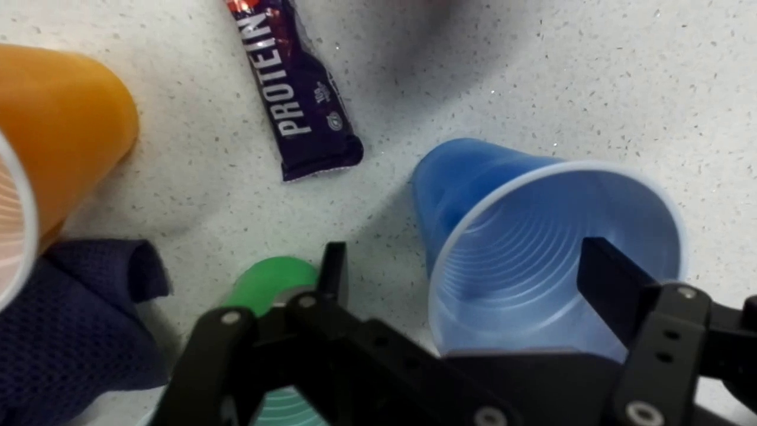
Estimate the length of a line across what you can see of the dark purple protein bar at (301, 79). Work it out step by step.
Actual size: about 3.2 cm
Edge pixels: (260, 92), (327, 71)
Size in pixels = sqrt((327 - 260)^2 + (92 - 71)^2) = 70 px
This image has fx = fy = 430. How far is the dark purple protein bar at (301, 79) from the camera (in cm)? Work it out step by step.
Distance = focal length * actual size / size in pixels = 430 * 3.2 / 70 = 19.7 cm
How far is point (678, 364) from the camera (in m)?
0.084
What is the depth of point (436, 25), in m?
0.221
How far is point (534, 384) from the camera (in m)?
0.088
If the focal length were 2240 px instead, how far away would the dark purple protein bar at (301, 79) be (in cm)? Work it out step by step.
Distance = focal length * actual size / size in pixels = 2240 * 3.2 / 70 = 102.4 cm
